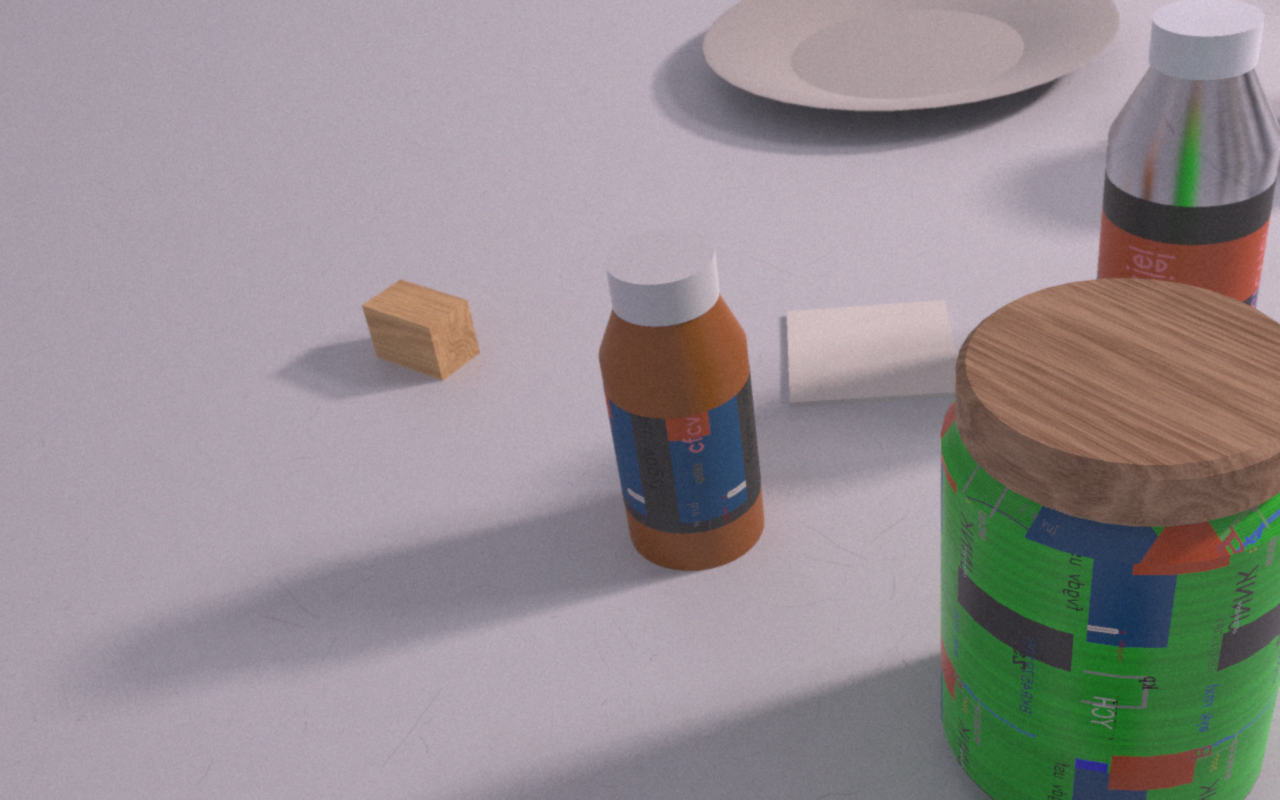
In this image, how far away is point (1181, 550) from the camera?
0.829 feet

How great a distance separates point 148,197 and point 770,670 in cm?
45.4

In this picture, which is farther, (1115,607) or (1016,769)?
(1016,769)

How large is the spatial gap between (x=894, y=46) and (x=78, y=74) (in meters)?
0.506

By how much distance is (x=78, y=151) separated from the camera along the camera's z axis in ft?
2.418

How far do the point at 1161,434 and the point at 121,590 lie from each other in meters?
0.322

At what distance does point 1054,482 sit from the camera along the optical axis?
0.255 m

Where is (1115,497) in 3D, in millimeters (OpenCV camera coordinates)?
(88, 18, 250)

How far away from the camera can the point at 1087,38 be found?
2.122 ft

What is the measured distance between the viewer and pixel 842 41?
0.713m

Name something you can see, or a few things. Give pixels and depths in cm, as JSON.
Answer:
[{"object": "tile", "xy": [870, 354], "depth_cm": 47.8}]

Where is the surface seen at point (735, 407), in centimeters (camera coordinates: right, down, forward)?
(2.7, 0.2, 37.5)

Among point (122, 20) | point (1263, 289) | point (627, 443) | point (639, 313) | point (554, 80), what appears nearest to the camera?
point (639, 313)

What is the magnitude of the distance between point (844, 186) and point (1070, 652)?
1.138 feet

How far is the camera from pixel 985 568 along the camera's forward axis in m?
0.278

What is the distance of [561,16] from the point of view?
81.3cm

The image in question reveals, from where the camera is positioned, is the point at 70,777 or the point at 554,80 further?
the point at 554,80

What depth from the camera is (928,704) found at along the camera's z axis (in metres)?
0.349
